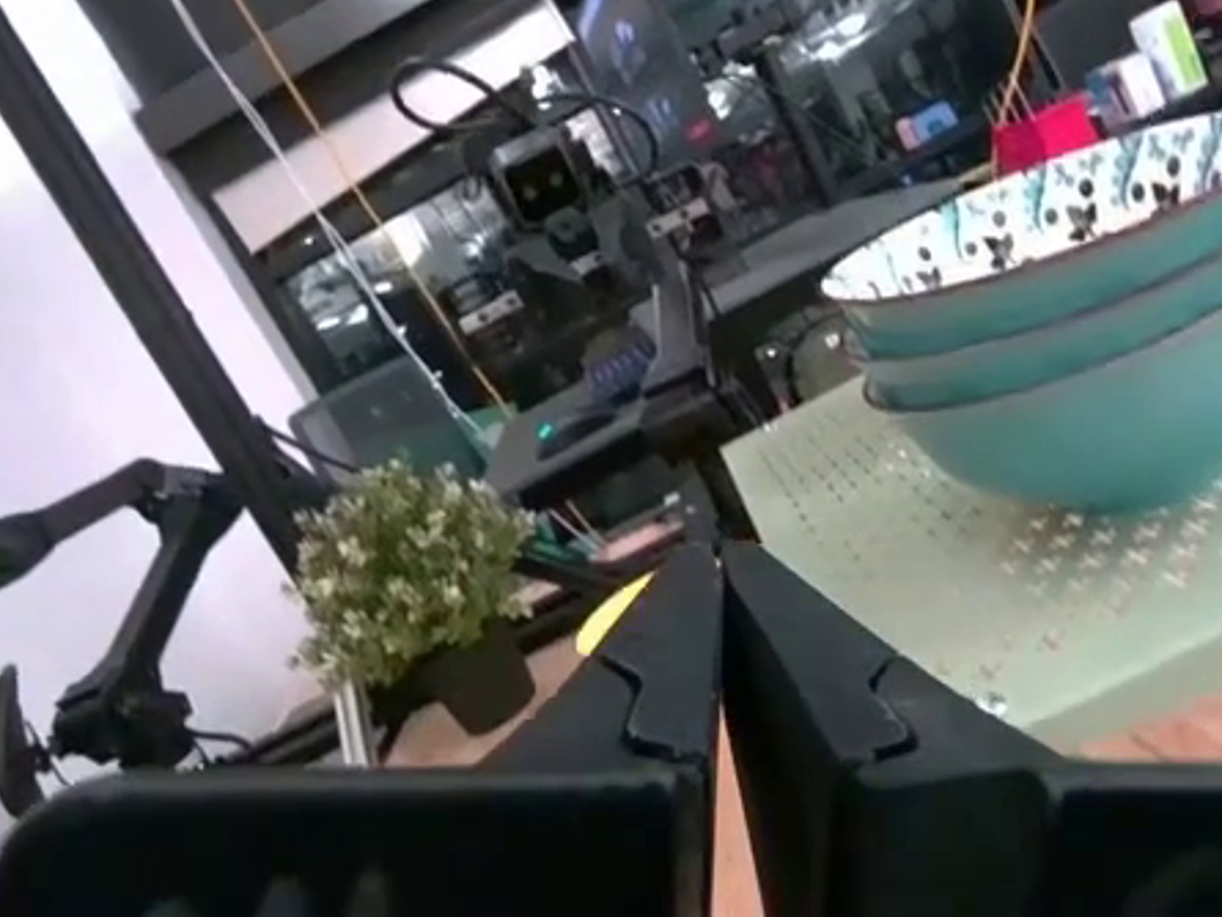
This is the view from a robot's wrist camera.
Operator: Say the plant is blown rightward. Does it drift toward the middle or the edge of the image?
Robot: The middle.
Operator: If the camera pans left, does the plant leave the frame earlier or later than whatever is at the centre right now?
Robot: Later.
